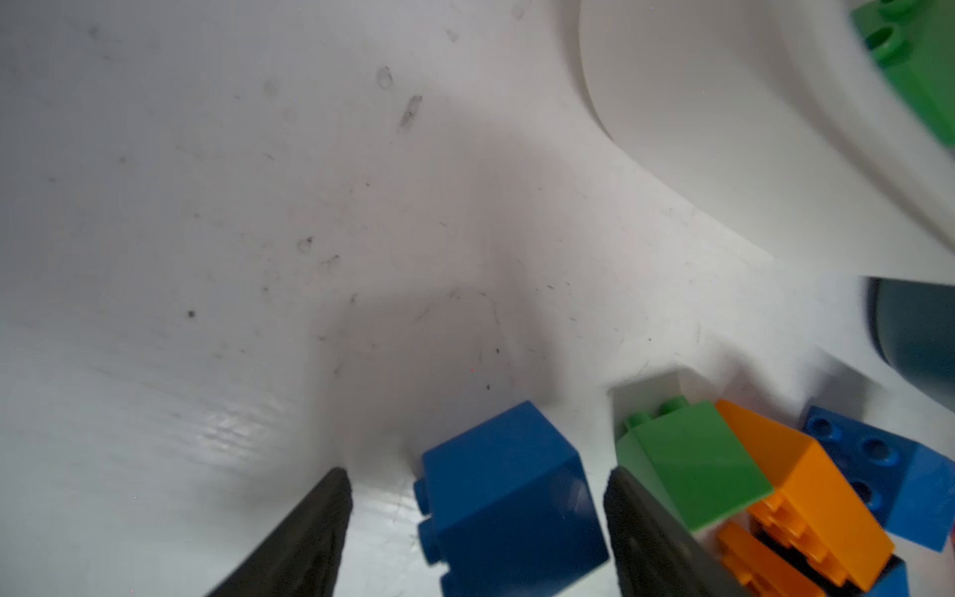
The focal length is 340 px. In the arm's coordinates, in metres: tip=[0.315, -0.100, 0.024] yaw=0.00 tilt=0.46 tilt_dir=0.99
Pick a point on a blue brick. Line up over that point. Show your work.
Blue brick: pixel (509, 496)
Where the gripper would land: (473, 485)
Error right in the image ≈ 0.004 m
Error up in the image ≈ 0.006 m (as if seen from straight overhead; perspective puts the point's pixel below the landing spot)
Image right, in the arm's axes = (cos(yaw), sin(yaw)) = (cos(0.00), sin(0.00)) = (1.000, 0.000)
Image up, in the arm's axes = (-sin(yaw), cos(yaw)) = (0.000, 1.000)
Move = error right × image right + error up × image up = 0.004 × (1.000, 0.000) + 0.006 × (0.000, 1.000) = (0.004, 0.006) m
Goal = tip + move = (0.315, -0.100) + (0.004, 0.006) = (0.319, -0.094) m
Length of the move = √(0.004² + 0.006²) = 0.007 m
Lined up to begin with (within 0.02 m)? 0.007 < 0.02, so yes
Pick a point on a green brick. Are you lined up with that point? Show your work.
Green brick: pixel (693, 465)
Where the gripper would land: (473, 485)
Error right in the image ≈ 0.070 m
Error up in the image ≈ -0.002 m
Image right, in the arm's axes = (cos(yaw), sin(yaw)) = (cos(0.00), sin(0.00)) = (1.000, 0.000)
Image up, in the arm's axes = (-sin(yaw), cos(yaw)) = (0.000, 1.000)
Move = error right × image right + error up × image up = 0.070 × (1.000, 0.000) + (-0.002) × (0.000, 1.000) = (0.070, -0.002) m
Goal = tip + move = (0.315, -0.100) + (0.070, -0.002) = (0.385, -0.102) m
Length of the move = √(0.070² + (-0.002)²) = 0.070 m
Lined up (within 0.02 m)? 0.070 ≥ 0.02, so no
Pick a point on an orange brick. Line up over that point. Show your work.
Orange brick: pixel (806, 491)
Where the gripper would land: (473, 485)
Error right in the image ≈ 0.104 m
Error up in the image ≈ -0.010 m
Image right, in the arm's axes = (cos(yaw), sin(yaw)) = (cos(0.00), sin(0.00)) = (1.000, 0.000)
Image up, in the arm's axes = (-sin(yaw), cos(yaw)) = (0.000, 1.000)
Move = error right × image right + error up × image up = 0.104 × (1.000, 0.000) + (-0.010) × (0.000, 1.000) = (0.104, -0.010) m
Goal = tip + move = (0.315, -0.100) + (0.104, -0.010) = (0.419, -0.110) m
Length of the move = √(0.104² + (-0.010)²) = 0.104 m
Lined up to begin with (within 0.02 m)? 0.104 ≥ 0.02, so no
